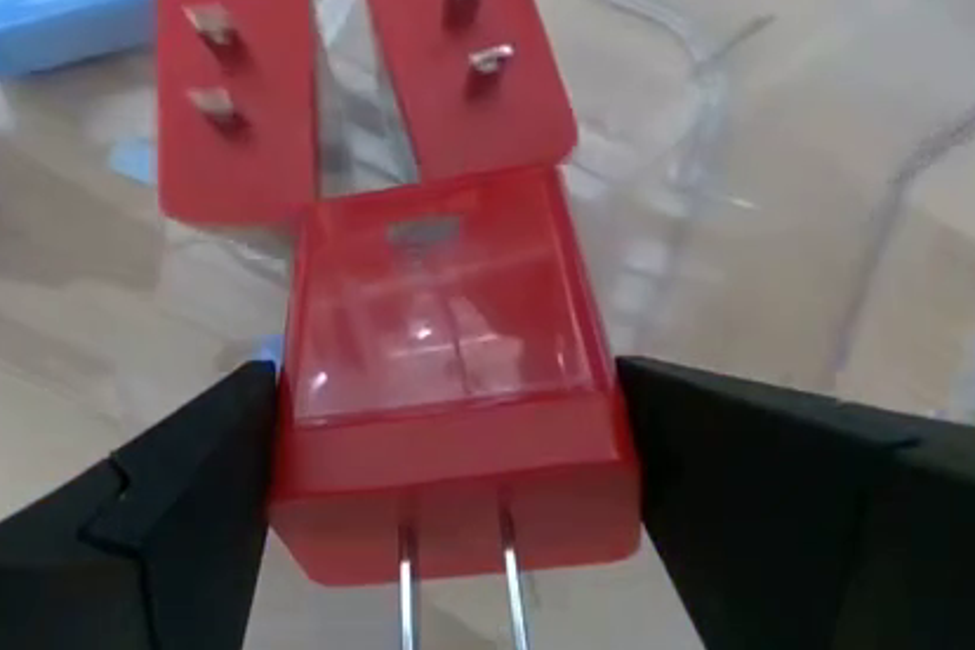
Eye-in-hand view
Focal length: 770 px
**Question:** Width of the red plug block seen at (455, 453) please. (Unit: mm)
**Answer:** 42 millimetres

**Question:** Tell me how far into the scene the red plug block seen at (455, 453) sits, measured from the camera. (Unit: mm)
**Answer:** 91 millimetres

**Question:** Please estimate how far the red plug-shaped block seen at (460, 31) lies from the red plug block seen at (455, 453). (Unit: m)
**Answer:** 0.076 metres

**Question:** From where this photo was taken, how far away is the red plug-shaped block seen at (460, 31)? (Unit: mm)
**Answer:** 133 millimetres

